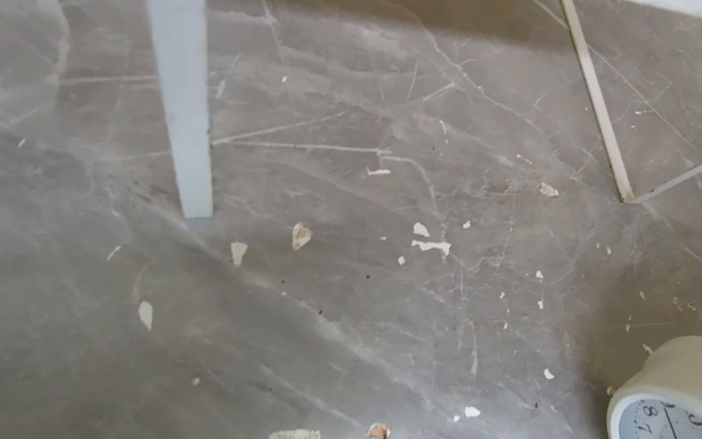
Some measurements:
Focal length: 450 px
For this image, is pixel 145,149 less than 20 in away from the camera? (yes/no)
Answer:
yes
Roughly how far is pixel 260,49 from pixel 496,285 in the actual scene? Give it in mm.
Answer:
182
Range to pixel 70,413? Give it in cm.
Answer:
18.7
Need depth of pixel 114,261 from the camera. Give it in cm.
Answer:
20.9
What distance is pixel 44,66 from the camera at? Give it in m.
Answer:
0.232
